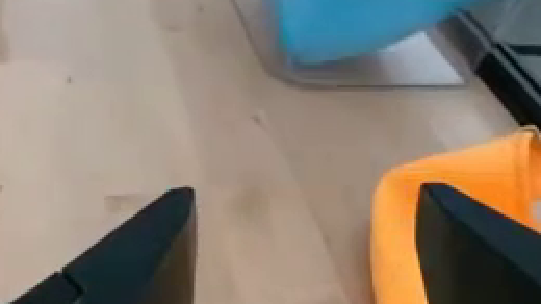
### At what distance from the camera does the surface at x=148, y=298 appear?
approximately 2.9 inches

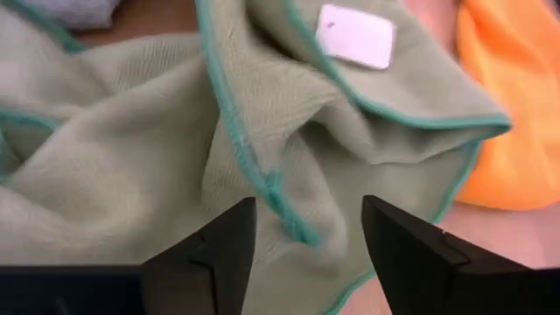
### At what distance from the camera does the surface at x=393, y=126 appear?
approximately 6.1 inches

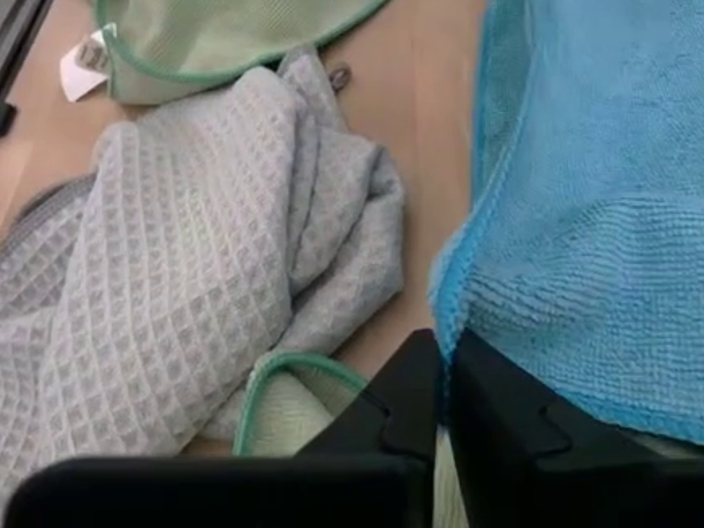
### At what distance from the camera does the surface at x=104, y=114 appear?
approximately 12.6 inches

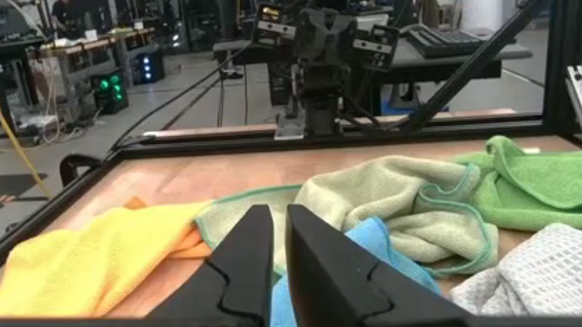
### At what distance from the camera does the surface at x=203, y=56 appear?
approximately 206.4 inches

